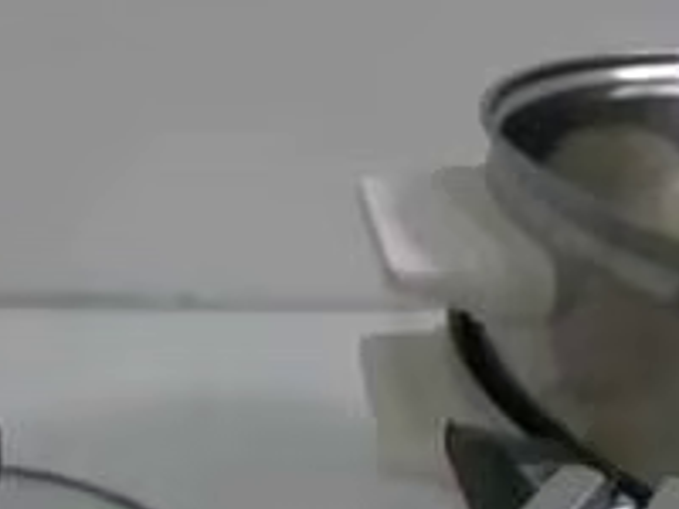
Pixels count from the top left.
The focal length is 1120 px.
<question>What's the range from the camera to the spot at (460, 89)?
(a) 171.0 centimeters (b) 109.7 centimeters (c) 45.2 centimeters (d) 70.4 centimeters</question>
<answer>d</answer>
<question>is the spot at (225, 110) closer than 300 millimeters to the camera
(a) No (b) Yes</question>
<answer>a</answer>
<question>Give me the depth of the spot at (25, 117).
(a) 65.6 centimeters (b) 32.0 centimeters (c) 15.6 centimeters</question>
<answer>a</answer>
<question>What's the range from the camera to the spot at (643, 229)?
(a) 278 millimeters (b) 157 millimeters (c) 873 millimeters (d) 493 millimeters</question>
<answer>a</answer>
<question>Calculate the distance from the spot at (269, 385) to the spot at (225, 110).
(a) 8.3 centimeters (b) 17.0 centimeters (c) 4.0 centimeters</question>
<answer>b</answer>
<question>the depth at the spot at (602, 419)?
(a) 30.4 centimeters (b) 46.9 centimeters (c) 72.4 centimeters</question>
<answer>a</answer>
